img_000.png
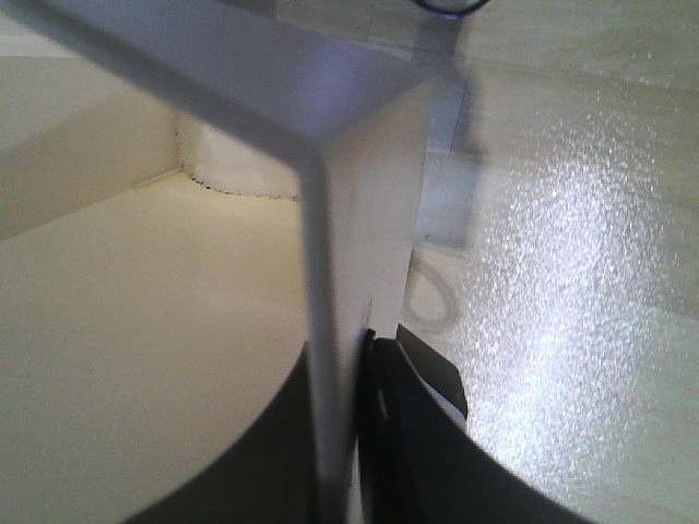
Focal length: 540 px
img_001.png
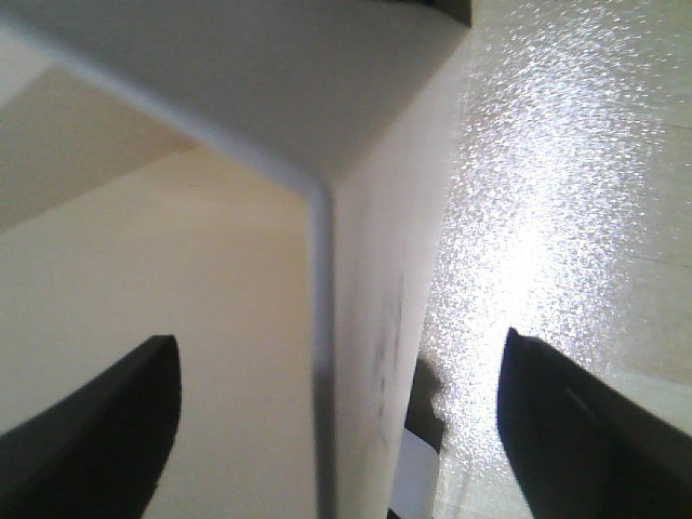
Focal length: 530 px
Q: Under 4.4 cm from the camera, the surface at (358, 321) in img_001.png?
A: No.
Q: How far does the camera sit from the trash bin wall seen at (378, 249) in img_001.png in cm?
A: About 10.0 cm.
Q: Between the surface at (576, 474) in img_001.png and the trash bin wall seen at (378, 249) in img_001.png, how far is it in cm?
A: Around 4.9 cm.
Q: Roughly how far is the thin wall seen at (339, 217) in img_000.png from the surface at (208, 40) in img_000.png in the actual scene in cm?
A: Estimated: 6.1 cm.
